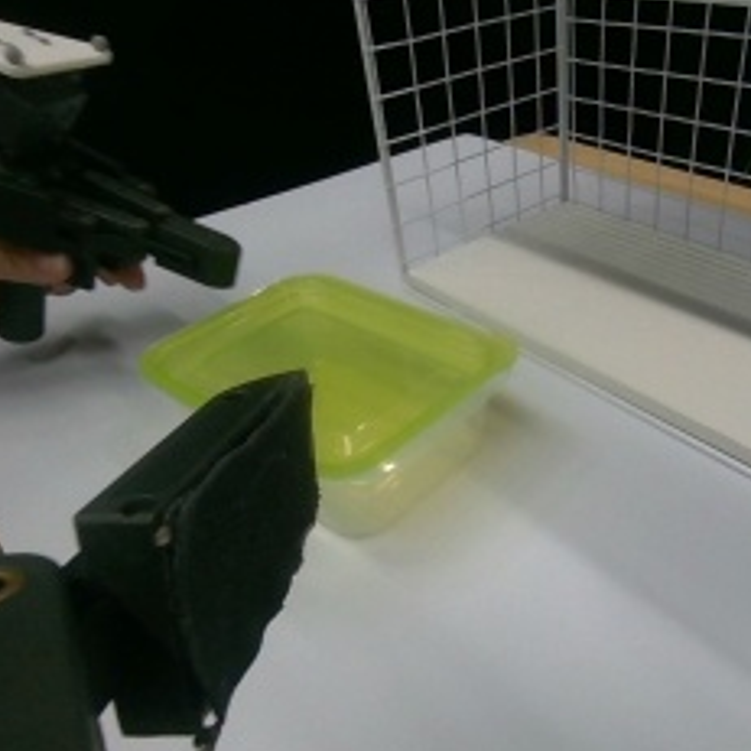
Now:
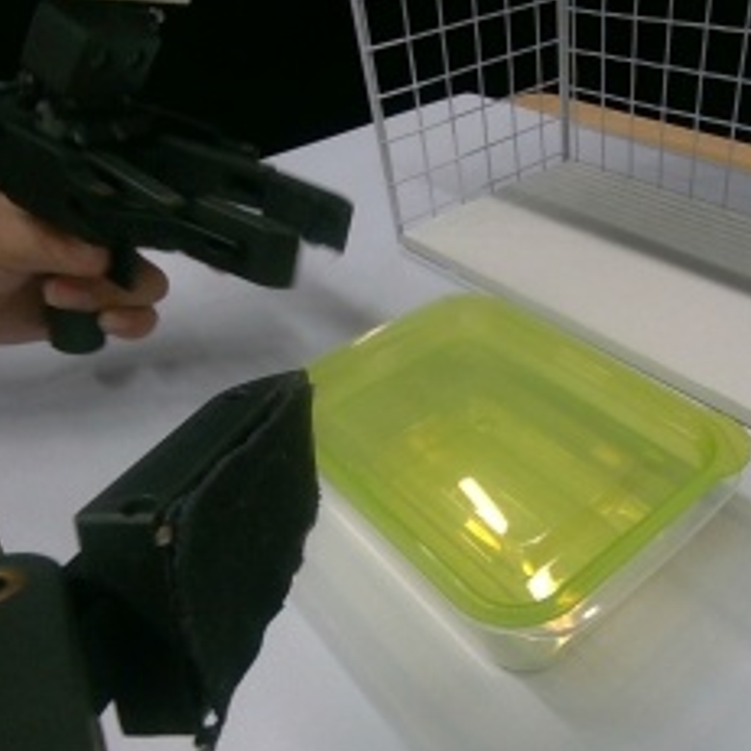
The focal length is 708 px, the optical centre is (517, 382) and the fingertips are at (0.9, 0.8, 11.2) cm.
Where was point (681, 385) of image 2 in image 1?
[681, 424]
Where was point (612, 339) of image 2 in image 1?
[613, 377]
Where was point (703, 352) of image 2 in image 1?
[701, 391]
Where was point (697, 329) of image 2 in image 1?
[695, 368]
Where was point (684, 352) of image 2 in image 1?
[683, 391]
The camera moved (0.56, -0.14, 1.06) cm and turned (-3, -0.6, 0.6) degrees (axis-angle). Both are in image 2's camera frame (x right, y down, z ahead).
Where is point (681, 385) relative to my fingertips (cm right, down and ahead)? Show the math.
Match in image 1: (681, 424)
Lens distortion: small
Corrected for the turn = (681, 424) rotated by (3, 0.6, -0.6) degrees = (689, 385)
Disparity in x = 689 − 681 = 8 px, too small to triangulate
Estimated depth ≈ 32.0 cm
Right of the camera = (x − centre x) × depth ÷ focal length = (681 − 517) × 32.0 ÷ 708 = 7.4 cm
Down from the camera = (y − centre y) × depth ÷ focal length = (385 − 382) × 32.0 ÷ 708 = 0.1 cm
From the fingertips = (right, down, depth) − fingertips = (7.4, 0.1, 32.0) − (0.9, 0.8, 11.2) = (6.5, -0.7, 20.8) cm
If I closed now, would that point be between the fingertips? no
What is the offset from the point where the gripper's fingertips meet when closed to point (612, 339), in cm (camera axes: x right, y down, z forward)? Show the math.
Match in image 1: (613, 377)
Lens distortion: small
Corrected for the turn = (613, 377) rotated by (3, 0.6, -0.6) degrees = (620, 339)
Disparity in x = 620 − 612 = 8 px, too small to triangulate
Estimated depth ≈ 34.2 cm
Right of the camera = (x − centre x) × depth ÷ focal length = (612 − 517) × 34.2 ÷ 708 = 4.6 cm
Down from the camera = (y − centre y) × depth ÷ focal length = (339 − 382) × 34.2 ÷ 708 = -2.1 cm
From the fingertips = (right, down, depth) − fingertips = (4.6, -2.1, 34.2) − (0.9, 0.8, 11.2) = (3.7, -2.9, 23.0) cm
If I closed now, would that point be between the fingertips? no
